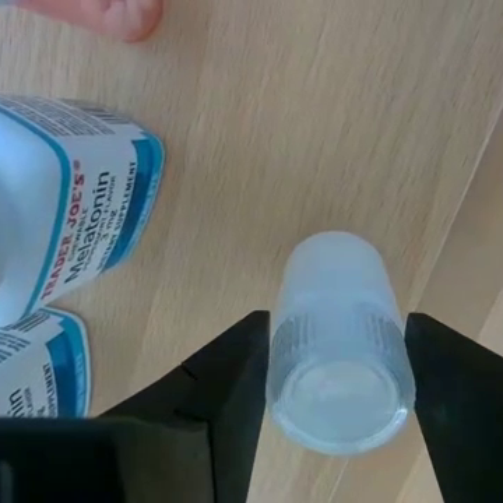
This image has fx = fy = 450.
If someone looks at a mirrored copy of this photo, which side, right or left, should they search for the small whitish medicine bottle at [4, 182]?
a) right b) left
a
If the gripper shifted slightly left, as seen from its camera, would its distance to the white bottle at [7, 372] become larger or smaller?
a) larger b) smaller
b
Would pushing the small whitish medicine bottle at [4, 182] toward the gripper mean moving it leftward in the camera's view?
a) yes b) no
b
Counting pixel columns from the left edge, does the white cap at [340, 379] sit in a lower-numbered column than the white bottle at [7, 372]?
a) no b) yes
a
If the robot kept only the left half of the image, would the white cap at [340, 379] still be visible?
a) yes b) no
b
